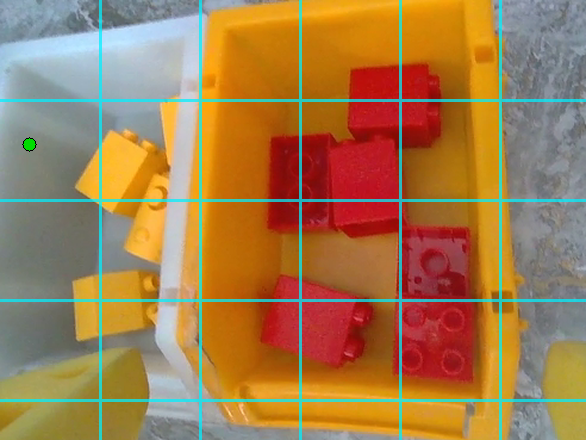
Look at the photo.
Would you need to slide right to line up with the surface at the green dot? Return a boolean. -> False
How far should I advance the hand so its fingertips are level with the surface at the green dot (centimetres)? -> 15.8 centimeters
